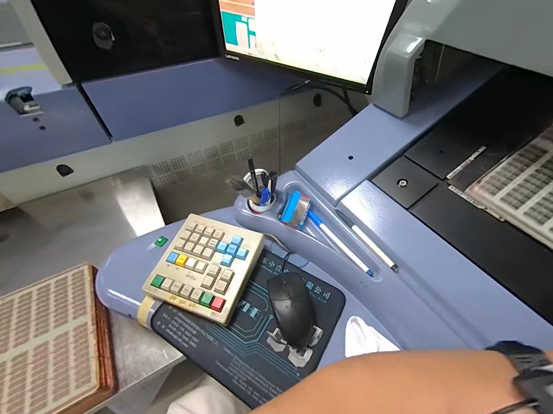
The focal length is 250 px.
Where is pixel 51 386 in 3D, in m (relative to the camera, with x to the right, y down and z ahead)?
(-0.354, 0.283, 0.388)

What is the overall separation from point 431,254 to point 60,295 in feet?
2.184

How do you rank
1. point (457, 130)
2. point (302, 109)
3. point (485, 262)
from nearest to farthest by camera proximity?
point (485, 262), point (457, 130), point (302, 109)

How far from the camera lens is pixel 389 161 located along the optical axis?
43.4cm

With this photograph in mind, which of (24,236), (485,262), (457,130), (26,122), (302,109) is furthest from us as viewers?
(302,109)

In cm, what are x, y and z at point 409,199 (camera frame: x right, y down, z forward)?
(21.4, -1.3, 39.5)

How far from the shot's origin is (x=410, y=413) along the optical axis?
0.627 ft

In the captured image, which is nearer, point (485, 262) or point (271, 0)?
point (485, 262)

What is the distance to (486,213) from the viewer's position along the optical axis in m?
0.345

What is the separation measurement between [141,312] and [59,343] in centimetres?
16.3

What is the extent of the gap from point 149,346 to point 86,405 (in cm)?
11.1

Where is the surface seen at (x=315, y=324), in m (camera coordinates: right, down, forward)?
(0.060, 0.179, 0.375)

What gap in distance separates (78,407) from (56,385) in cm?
4.9

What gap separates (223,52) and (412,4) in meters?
0.408

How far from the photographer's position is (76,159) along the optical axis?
662mm

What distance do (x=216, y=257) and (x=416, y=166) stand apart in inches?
14.73

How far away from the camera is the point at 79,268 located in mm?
514

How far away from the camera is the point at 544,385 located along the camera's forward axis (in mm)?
180

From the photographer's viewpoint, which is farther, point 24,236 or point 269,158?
point 269,158

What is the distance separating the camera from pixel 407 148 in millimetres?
431

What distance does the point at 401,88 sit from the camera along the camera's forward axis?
1.352 ft

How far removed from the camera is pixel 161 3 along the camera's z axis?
114.6 cm
